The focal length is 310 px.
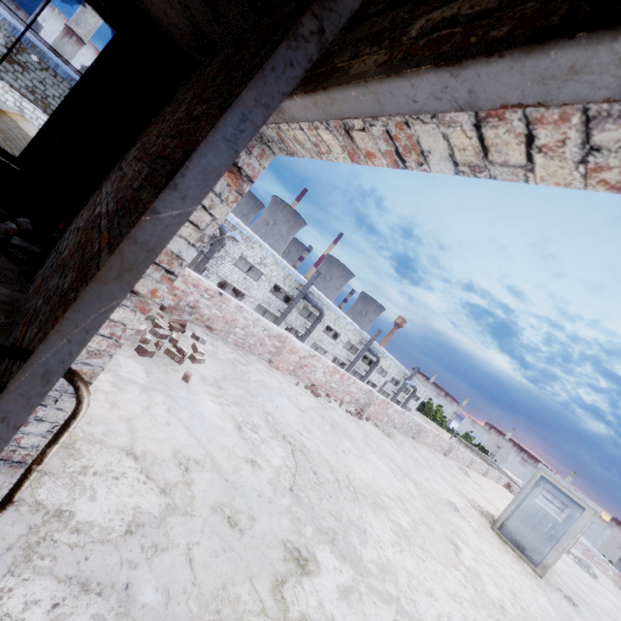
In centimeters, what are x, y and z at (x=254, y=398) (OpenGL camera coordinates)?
(-88, -138, -489)

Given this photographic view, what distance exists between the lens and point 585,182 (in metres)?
0.59

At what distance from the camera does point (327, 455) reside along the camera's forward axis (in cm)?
496

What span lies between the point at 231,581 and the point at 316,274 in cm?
2867

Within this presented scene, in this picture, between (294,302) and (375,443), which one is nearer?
(375,443)

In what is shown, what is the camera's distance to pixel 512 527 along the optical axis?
28.0ft

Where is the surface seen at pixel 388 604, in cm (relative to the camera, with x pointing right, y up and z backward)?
(72, -272, -288)

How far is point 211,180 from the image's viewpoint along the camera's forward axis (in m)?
0.48

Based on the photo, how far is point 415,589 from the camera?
3406 mm

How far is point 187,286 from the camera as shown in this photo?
560 centimetres

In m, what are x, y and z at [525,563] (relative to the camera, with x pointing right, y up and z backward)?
(5.58, -6.56, -8.05)

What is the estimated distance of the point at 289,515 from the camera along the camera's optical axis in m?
2.97

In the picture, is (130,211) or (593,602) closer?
(130,211)

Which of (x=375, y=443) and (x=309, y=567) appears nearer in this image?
(x=309, y=567)

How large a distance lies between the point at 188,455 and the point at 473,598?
445 cm

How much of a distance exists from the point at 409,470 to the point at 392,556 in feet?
15.8

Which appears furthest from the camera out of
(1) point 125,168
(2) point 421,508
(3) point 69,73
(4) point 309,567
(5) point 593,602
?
(3) point 69,73

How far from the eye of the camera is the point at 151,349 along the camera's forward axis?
145 inches

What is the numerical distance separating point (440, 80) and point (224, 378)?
4650mm

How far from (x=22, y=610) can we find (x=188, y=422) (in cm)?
188

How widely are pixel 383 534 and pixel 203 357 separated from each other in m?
3.39

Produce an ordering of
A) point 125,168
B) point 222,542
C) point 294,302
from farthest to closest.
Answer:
1. point 294,302
2. point 125,168
3. point 222,542

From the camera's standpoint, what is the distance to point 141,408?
2.81m
